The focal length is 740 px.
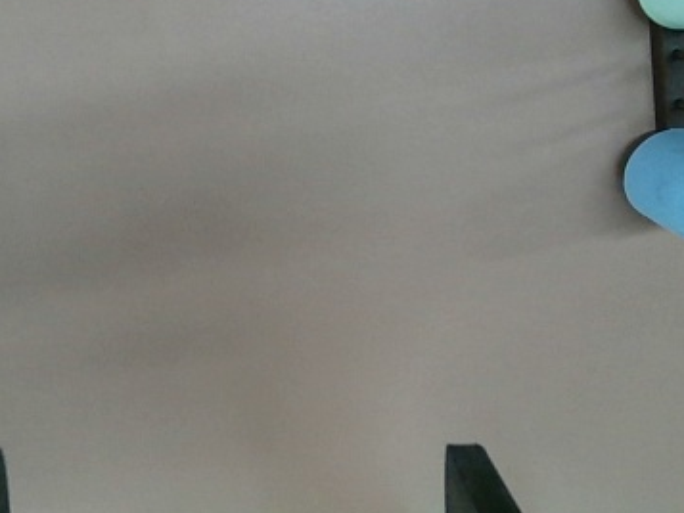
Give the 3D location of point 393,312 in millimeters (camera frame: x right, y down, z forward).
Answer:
(44, 49, 671)

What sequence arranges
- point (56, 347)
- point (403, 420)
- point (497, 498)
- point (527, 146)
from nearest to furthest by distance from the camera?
1. point (497, 498)
2. point (527, 146)
3. point (56, 347)
4. point (403, 420)

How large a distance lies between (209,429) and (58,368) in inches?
5.95

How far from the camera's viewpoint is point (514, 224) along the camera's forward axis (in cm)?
64.8

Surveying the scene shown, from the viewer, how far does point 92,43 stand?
1.869ft

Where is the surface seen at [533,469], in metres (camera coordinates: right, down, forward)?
(0.179, 0.200, 0.739)

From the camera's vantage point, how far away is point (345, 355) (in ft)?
2.241

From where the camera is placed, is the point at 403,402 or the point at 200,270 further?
the point at 403,402

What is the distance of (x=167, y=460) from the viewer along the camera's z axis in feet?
2.337

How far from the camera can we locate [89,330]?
660 mm

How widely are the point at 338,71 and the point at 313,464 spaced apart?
0.370 m

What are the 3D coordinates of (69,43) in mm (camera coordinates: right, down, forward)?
(-219, -172, 568)

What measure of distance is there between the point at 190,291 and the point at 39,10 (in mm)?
268

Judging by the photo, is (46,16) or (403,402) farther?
(403,402)

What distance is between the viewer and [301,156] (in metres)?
0.615

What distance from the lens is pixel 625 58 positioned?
23.68 inches

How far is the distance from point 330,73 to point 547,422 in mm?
381

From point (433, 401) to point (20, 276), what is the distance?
0.391 metres

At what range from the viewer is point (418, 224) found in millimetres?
643

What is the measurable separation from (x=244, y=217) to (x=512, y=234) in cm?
23.0

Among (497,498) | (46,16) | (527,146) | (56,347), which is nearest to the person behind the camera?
(497,498)

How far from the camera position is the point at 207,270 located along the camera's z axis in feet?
2.119

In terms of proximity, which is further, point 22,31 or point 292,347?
point 292,347
